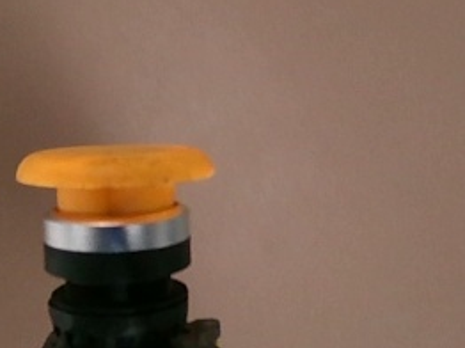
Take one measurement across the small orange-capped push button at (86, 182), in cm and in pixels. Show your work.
Actual size ≈ 3.2 cm
Opposite edges: (20, 182), (183, 182)
Size in the image = 183 - 20 = 163 px
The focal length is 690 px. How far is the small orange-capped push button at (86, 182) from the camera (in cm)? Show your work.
Depth = focal length · actual size / size in the image = 690 · 3.2 / 163 = 13.5 cm
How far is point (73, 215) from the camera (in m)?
0.13
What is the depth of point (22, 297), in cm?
41.6
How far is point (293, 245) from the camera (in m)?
0.43
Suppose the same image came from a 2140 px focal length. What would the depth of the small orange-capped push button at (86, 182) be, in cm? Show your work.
Depth = focal length · actual size / size in the image = 2140 · 3.2 / 163 = 42.0 cm
